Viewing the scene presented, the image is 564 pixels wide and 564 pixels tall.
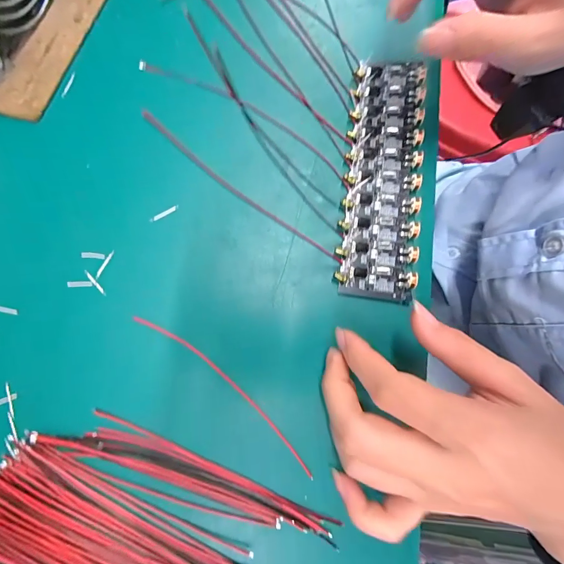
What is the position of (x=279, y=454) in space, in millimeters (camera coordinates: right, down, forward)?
(-2, 92, 175)

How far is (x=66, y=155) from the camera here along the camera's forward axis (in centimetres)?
21.5

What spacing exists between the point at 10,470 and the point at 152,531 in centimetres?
8.0

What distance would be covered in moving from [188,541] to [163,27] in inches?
12.65

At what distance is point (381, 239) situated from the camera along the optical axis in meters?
0.206

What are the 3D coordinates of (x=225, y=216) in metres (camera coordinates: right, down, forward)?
(-0.035, -0.040, 0.208)

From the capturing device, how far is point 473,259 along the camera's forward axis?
307 mm

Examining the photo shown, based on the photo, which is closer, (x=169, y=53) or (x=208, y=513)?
(x=208, y=513)

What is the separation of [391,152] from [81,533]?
27.4 centimetres

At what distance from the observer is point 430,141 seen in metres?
0.220

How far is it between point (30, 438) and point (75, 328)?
59 millimetres

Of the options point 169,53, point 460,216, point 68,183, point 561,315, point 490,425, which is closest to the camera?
point 490,425

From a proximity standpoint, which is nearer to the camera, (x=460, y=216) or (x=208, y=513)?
(x=208, y=513)

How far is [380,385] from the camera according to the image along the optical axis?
14.7 centimetres

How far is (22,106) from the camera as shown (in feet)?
0.713

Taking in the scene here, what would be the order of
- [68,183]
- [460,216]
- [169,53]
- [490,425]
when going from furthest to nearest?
[460,216] → [169,53] → [68,183] → [490,425]

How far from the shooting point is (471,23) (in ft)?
0.544

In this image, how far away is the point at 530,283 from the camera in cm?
20.7

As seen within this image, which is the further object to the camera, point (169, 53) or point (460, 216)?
point (460, 216)

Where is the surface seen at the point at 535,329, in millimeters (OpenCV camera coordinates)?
(147, 28, 203)

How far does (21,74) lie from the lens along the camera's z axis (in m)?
0.222

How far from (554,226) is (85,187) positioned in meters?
0.283

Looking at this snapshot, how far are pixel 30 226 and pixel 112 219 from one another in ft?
0.168
